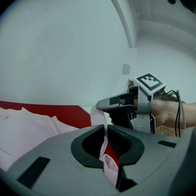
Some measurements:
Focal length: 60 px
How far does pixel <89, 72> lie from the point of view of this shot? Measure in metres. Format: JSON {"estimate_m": 0.523}
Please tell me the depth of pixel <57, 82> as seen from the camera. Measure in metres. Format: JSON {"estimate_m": 0.354}
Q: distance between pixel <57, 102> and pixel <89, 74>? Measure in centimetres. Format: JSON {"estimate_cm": 37.5}
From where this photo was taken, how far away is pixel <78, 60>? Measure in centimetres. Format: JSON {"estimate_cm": 39.4}
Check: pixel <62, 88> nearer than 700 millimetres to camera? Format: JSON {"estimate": true}
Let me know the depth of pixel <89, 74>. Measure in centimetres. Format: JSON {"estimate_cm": 53.2}
